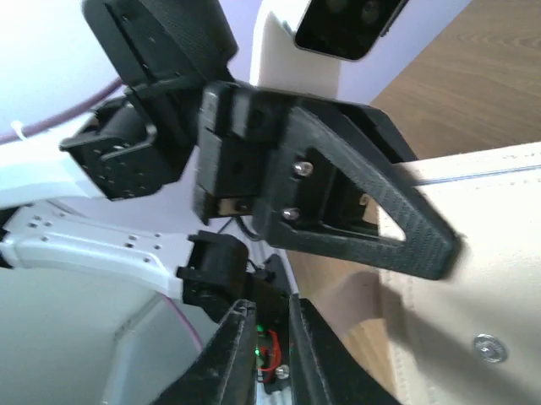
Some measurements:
Between the spot at (321, 343) and the spot at (172, 144), the nearer to the camera turns out to be the spot at (321, 343).
Along the camera's viewing axis, the spot at (24, 59) is 0.505 m out.
A string stretched from the spot at (51, 124) to the spot at (172, 144) would measure 0.125 m.
The estimated depth of the spot at (106, 148) from the camera is 0.230 m.
Of the spot at (14, 169) and the spot at (491, 272), the one farther from the camera is the spot at (14, 169).
Along the camera's viewing axis, the spot at (51, 124) is 0.272 m out.
A straight line from the spot at (14, 169) to the spot at (106, 148) would be 0.098 m long.
